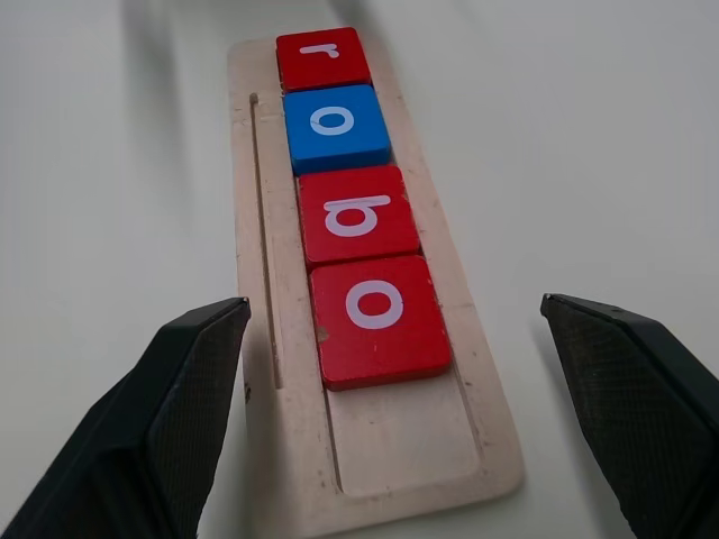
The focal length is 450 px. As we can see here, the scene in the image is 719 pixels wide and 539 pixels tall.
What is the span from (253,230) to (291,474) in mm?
67

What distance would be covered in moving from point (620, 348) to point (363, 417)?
0.185 feet

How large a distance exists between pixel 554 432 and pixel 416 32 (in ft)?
0.519

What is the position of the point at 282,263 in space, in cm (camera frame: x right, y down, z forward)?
(-2.0, -0.2, 12.4)

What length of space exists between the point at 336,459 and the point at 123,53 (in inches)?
6.89

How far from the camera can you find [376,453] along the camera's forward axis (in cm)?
9.9

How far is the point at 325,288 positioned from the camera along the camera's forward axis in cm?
11.3

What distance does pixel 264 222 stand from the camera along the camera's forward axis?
13.3 cm

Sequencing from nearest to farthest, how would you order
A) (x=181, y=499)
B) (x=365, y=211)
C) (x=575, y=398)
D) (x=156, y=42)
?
1. (x=181, y=499)
2. (x=575, y=398)
3. (x=365, y=211)
4. (x=156, y=42)

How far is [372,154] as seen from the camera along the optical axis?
0.449ft

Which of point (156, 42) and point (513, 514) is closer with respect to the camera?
point (513, 514)

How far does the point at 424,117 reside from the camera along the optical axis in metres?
0.160

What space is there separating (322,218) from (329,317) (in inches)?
1.20

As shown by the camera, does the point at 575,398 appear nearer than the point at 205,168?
Yes

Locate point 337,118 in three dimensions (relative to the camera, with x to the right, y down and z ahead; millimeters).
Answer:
(-5, -49, 143)

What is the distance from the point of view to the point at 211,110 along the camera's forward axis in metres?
0.161

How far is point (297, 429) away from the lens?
100 mm

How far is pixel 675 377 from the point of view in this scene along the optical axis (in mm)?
63

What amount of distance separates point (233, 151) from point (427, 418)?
10.3 centimetres

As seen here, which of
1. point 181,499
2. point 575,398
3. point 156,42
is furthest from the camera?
point 156,42

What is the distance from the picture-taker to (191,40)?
7.04 inches

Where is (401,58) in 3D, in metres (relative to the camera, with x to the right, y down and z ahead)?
(0.019, -0.083, 0.173)
